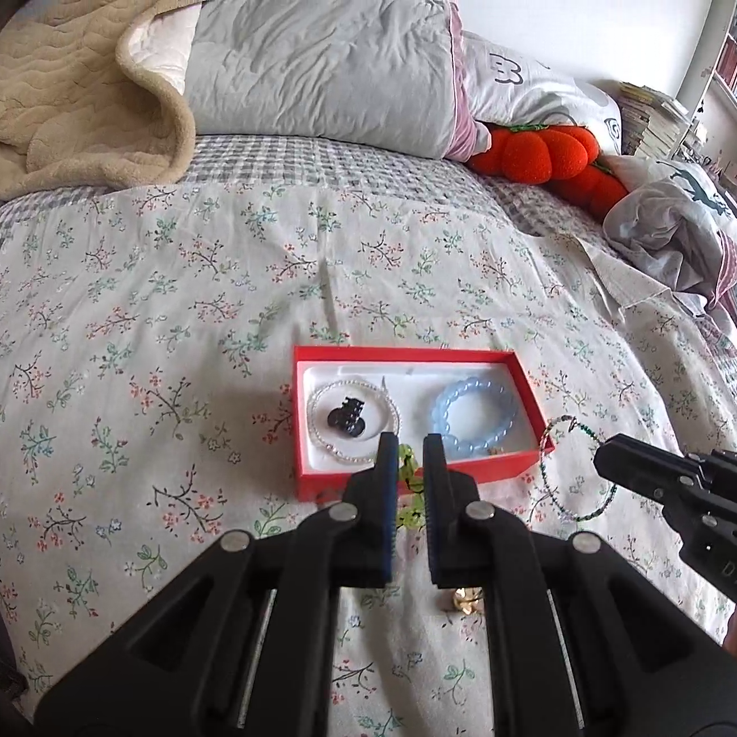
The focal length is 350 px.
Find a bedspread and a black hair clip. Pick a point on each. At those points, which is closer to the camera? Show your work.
Bedspread: pixel (140, 341), depth ≈ 24.7 cm
Black hair clip: pixel (347, 417), depth ≈ 21.0 cm
Depths: 21.0 < 24.7
Answer: black hair clip
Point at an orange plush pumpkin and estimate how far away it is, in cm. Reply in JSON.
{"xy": [537, 148], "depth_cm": 65.6}
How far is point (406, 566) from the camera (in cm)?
20.2
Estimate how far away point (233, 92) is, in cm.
44.2
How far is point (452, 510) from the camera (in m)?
0.079
